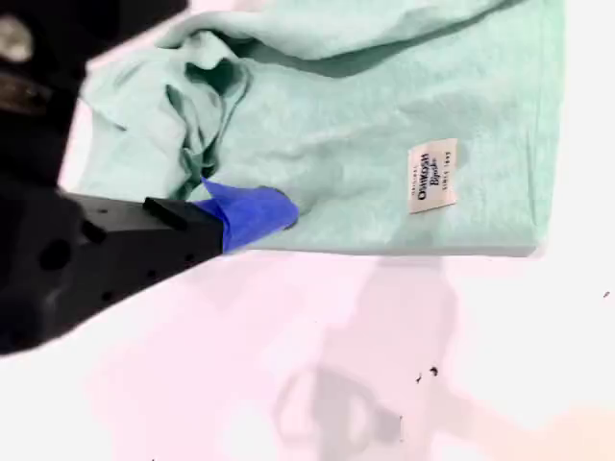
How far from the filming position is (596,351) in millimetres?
128

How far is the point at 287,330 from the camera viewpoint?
0.195 metres

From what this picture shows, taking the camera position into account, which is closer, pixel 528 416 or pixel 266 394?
pixel 528 416

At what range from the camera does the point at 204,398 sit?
22.8cm

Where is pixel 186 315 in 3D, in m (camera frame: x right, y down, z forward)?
(-0.080, 0.058, 0.236)

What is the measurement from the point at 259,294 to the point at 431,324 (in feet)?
0.288

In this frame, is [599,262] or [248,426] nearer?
[599,262]

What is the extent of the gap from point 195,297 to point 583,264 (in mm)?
186

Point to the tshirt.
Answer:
(365, 116)

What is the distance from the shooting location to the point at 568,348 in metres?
0.132

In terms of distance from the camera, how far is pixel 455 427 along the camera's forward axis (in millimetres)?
152

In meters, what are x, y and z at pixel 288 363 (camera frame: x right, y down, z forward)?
(-0.019, 0.073, 0.195)

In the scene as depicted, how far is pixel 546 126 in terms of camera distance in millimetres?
125

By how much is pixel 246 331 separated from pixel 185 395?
0.216 feet

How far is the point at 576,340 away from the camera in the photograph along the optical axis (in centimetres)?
13.1

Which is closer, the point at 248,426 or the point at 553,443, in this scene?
the point at 553,443

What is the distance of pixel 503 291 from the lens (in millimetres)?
141
